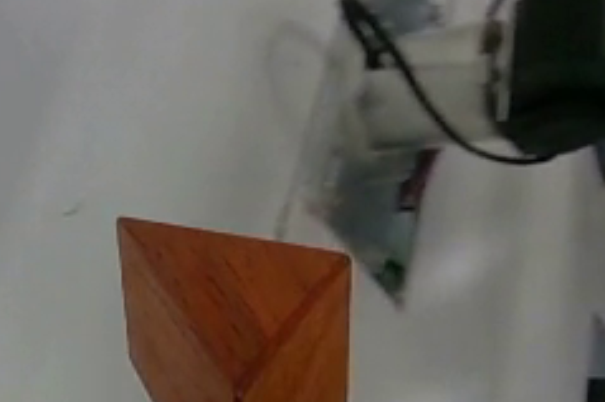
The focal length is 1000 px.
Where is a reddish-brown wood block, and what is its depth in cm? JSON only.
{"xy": [236, 322], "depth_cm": 13.4}
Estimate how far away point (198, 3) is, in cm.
45.3
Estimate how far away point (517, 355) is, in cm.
78.9
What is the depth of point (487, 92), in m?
0.525
